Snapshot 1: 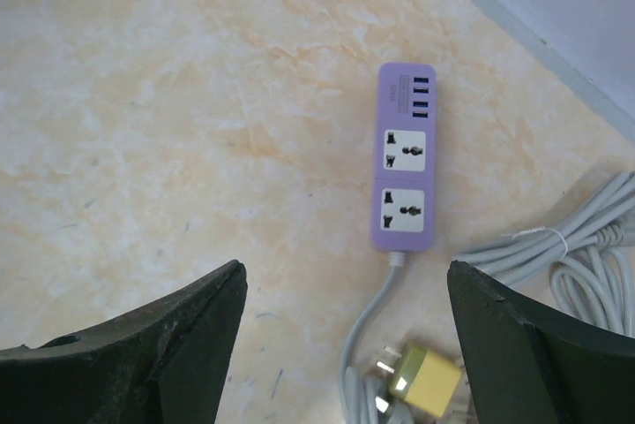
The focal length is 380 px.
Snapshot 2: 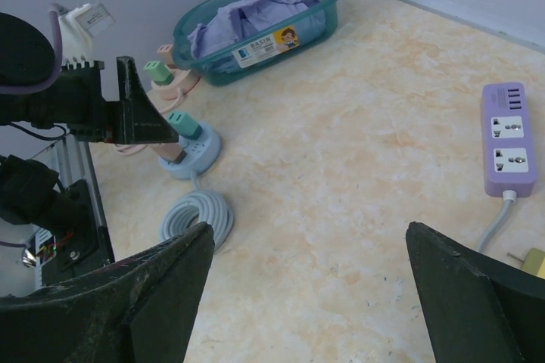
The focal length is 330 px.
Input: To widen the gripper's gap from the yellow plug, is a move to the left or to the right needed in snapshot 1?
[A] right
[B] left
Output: [B] left
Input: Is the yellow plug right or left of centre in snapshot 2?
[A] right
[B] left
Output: [A] right
